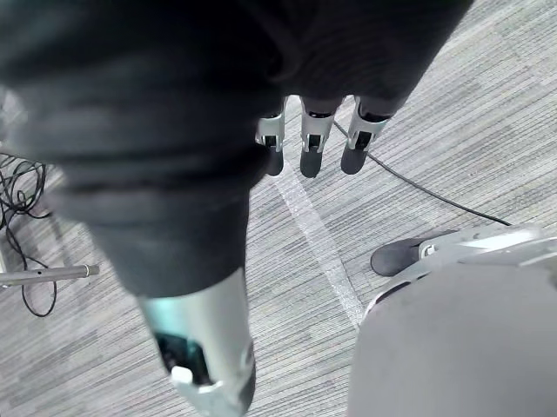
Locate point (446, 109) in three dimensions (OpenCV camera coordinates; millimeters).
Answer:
(366, -229, 547)

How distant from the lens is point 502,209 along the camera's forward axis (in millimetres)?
504

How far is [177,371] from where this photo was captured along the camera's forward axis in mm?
70

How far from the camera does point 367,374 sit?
15.1 cm

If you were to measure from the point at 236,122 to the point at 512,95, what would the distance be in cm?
70.4

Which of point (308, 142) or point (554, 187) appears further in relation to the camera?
point (554, 187)

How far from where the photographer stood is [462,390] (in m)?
0.106

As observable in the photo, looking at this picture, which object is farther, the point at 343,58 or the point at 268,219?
the point at 268,219

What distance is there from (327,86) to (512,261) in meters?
0.171

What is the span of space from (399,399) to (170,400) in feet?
2.604

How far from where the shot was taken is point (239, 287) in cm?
7.1

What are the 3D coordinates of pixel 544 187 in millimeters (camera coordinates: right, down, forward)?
(513, -60, 486)

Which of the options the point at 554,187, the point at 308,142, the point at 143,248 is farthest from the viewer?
the point at 554,187

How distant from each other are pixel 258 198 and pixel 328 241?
0.202m

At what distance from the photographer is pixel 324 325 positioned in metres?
0.591

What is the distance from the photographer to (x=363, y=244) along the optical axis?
0.579 meters

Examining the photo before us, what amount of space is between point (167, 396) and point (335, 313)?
522 mm

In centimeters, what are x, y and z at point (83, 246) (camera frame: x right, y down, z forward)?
(-59.1, 8.6, 82.8)

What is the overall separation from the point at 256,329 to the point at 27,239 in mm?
873

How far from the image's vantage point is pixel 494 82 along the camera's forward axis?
52.3cm

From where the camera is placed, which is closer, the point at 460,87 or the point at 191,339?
the point at 191,339

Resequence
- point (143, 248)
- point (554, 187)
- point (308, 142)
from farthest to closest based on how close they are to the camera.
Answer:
point (554, 187) > point (308, 142) > point (143, 248)

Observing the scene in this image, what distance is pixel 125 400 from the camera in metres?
0.756
